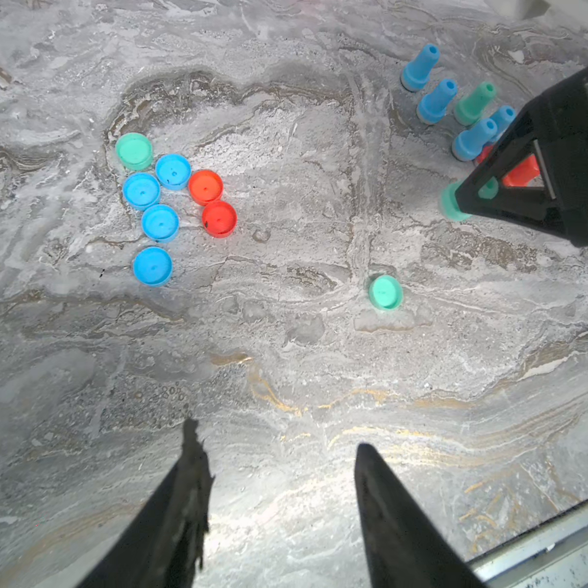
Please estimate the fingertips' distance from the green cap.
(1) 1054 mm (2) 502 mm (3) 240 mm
3
